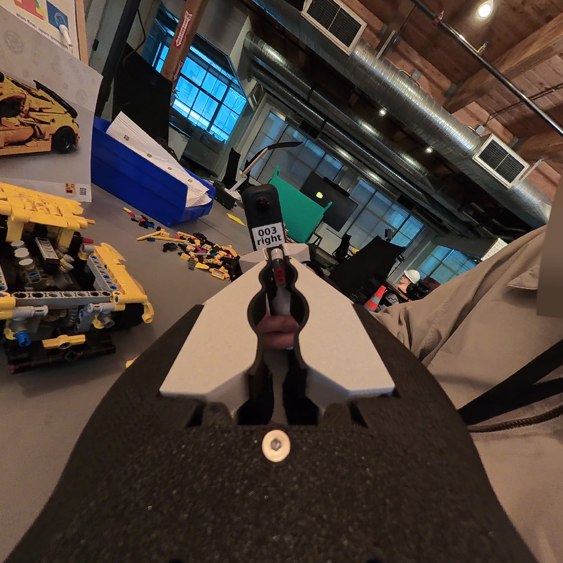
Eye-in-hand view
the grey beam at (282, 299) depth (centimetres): 26.7
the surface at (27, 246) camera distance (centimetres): 20.2
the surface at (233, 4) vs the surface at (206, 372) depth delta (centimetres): 416.2
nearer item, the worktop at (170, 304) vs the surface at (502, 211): worktop at (170, 304)
